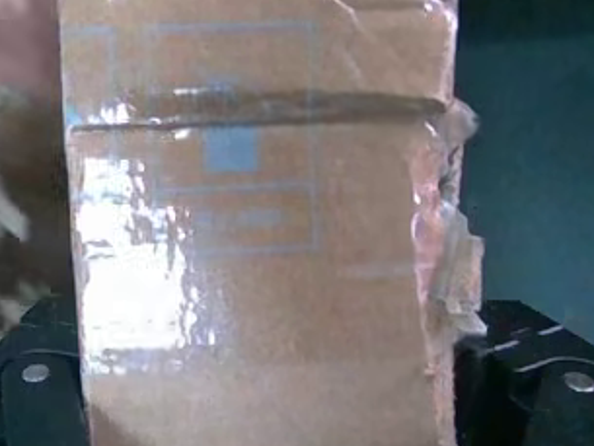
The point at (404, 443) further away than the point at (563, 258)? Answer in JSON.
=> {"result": false}
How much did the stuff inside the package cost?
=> Can't tell the cost of the contents from a photo.
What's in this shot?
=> A brown cardboard box wrapped in shiny clear tape sits between two black gripper fingers, with its right edge ragged.
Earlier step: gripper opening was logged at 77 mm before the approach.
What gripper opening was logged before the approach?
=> It was logged at 77 mm.
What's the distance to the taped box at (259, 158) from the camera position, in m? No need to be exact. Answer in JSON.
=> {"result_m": 0.12}
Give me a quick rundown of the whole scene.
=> A brown cardboard box with faint blue printing and glossy clear tape fills most of the view, and its right edge is torn and crumpled. Black gripper parts show at the lower left and lower right. The background is dark teal on the right and a blurry brownish area on the left.
